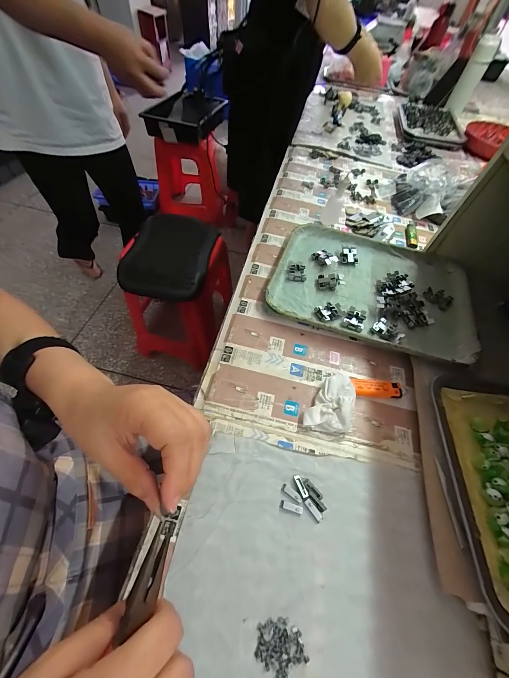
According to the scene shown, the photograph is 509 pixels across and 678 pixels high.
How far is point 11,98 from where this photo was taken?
67.3 centimetres

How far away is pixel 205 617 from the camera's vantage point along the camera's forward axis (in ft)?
0.796

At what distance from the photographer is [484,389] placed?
1.220 ft

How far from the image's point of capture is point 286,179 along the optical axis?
0.691m

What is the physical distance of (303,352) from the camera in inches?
16.27

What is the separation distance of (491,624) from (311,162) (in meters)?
0.936

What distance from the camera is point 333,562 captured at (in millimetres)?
274

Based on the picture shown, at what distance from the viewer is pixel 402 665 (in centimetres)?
24.1

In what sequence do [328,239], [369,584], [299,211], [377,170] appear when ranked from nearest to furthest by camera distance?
[369,584] < [328,239] < [299,211] < [377,170]

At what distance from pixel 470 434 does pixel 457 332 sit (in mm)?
173

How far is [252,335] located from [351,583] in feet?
1.022

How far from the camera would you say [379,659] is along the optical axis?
24.1 cm

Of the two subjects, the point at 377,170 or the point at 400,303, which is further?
the point at 377,170

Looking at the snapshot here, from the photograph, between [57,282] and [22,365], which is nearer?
[22,365]

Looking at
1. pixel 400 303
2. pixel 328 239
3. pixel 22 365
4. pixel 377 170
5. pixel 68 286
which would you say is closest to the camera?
pixel 22 365

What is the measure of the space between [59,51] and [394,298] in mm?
948

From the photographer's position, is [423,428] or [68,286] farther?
[68,286]

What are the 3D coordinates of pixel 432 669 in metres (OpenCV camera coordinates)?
(0.163, 0.302, 0.241)

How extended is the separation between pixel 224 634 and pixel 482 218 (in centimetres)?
67.5

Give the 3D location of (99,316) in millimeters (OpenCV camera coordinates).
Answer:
(-762, -112, 1306)

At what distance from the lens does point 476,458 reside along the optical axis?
32.2cm

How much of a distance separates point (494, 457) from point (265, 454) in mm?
273

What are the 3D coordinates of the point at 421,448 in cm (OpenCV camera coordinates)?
(22.0, 14.4, 34.8)
